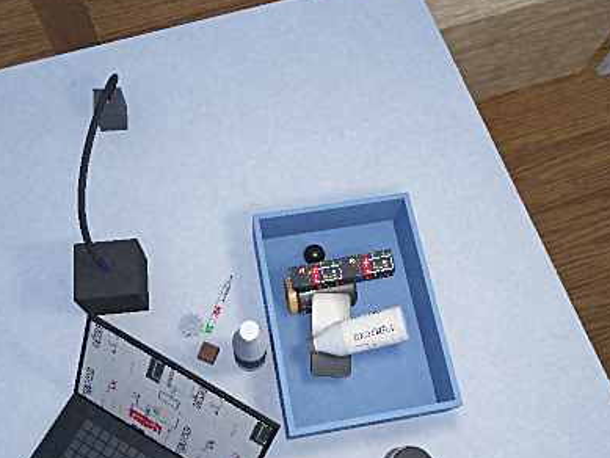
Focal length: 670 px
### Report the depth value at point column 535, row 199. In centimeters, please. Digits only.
235

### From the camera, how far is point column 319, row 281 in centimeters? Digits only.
116

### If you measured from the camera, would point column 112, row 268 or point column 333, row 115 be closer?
point column 112, row 268

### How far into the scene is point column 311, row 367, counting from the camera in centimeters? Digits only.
122

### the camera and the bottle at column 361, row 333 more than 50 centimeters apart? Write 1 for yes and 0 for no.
1

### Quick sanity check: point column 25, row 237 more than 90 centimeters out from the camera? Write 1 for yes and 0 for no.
1

